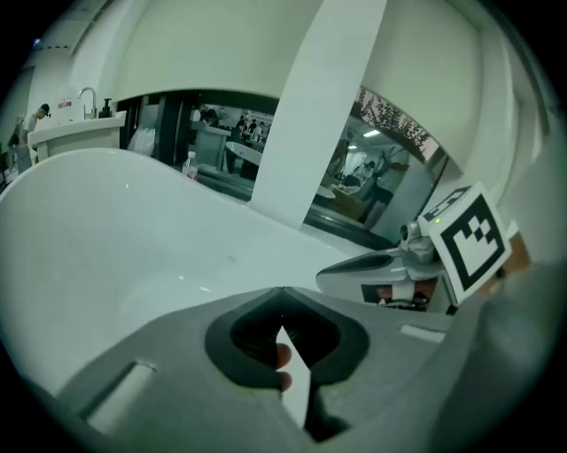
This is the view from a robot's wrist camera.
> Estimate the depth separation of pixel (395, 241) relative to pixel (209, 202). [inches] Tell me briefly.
by 17.0 inches
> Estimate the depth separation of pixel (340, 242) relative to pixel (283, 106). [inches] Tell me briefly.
by 15.5 inches
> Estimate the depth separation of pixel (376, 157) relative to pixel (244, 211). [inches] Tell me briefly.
by 17.6 inches
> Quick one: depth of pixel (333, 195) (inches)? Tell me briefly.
It's roughly 42.5 inches from the lens.
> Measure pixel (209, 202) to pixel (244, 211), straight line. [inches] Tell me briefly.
5.1 inches
